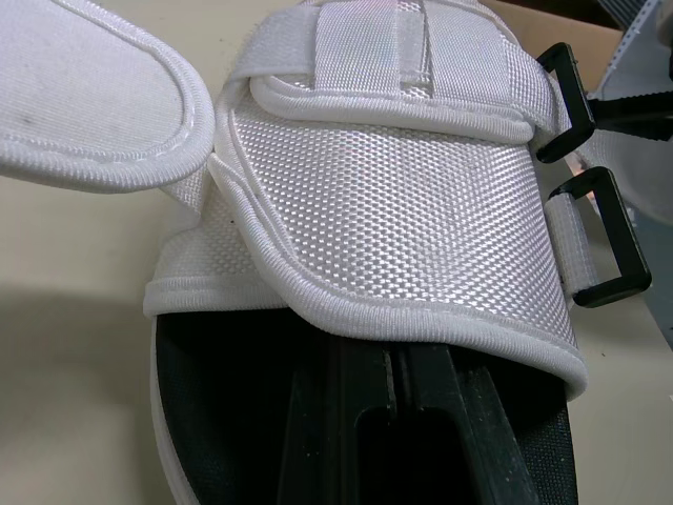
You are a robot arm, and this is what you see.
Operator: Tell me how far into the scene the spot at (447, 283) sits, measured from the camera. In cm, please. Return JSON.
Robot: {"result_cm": 7.1}
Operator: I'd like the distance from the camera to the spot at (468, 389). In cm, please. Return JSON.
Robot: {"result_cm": 6.2}
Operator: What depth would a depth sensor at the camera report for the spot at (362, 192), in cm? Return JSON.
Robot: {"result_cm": 8.0}
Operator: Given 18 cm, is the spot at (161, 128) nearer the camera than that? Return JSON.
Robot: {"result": true}
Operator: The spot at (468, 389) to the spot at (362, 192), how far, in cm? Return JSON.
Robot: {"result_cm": 4.0}
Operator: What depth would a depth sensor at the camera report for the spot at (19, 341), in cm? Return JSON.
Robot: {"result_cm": 10.9}
